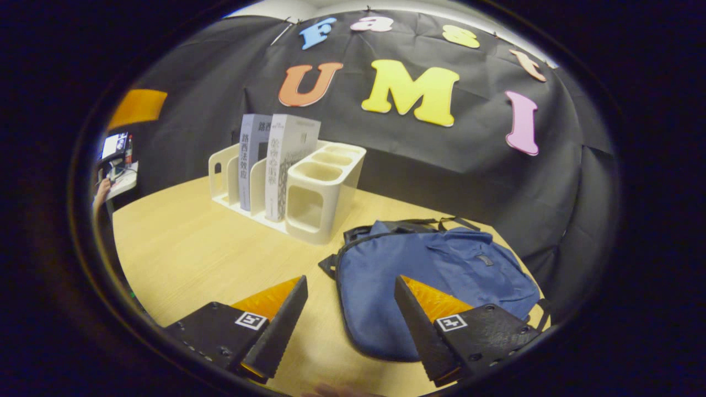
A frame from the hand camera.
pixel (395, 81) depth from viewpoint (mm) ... 507
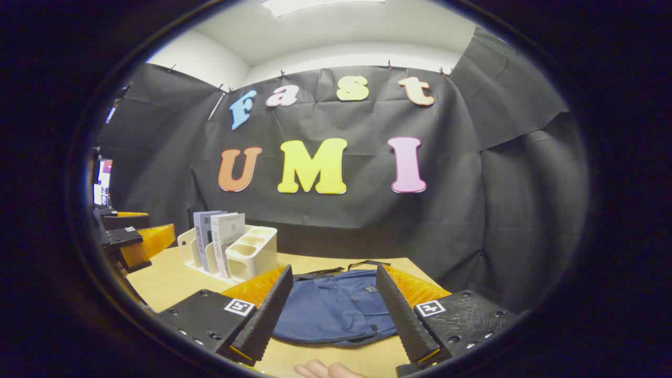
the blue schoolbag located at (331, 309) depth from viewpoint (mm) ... 330
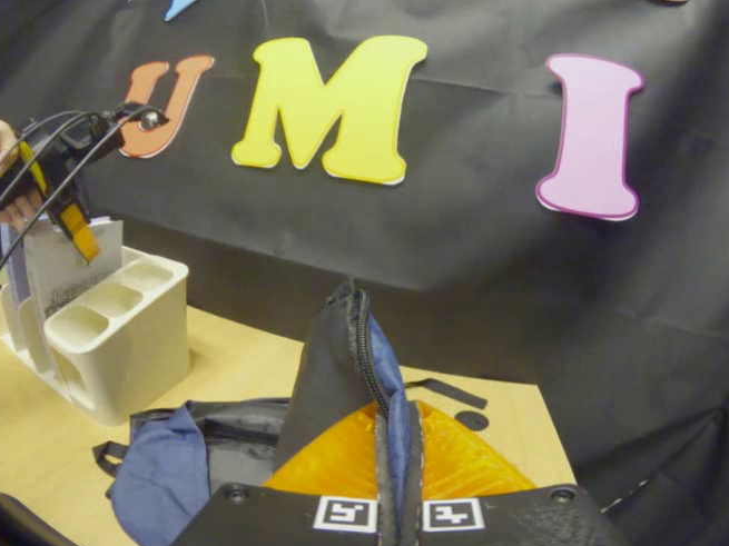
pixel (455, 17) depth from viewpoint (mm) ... 476
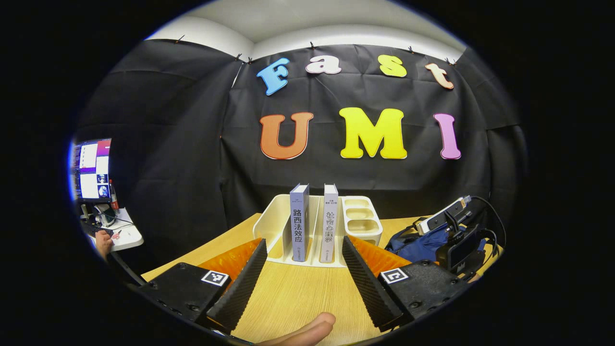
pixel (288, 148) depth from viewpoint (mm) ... 752
